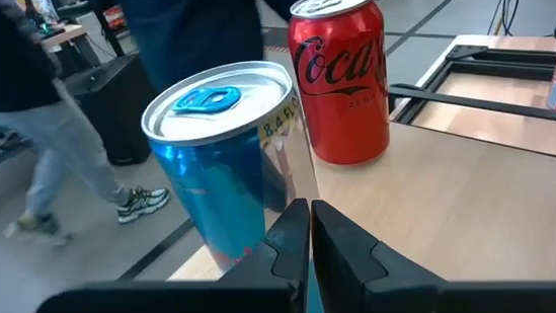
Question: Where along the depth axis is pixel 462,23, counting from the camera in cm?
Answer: 275.4 cm.

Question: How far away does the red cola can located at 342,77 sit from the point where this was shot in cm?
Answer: About 21.4 cm.

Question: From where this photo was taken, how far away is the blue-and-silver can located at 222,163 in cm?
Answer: That's 10.4 cm.

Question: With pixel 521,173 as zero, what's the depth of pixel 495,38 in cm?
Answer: 45.5 cm.

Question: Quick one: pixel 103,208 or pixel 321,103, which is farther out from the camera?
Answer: I think pixel 103,208.

